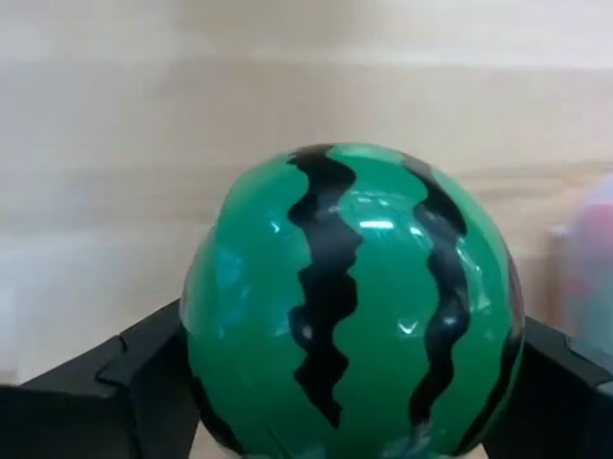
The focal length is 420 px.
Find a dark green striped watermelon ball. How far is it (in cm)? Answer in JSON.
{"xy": [351, 310], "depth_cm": 6.2}
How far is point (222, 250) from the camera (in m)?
0.069
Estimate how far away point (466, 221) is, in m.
0.069
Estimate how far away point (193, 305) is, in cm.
7.2
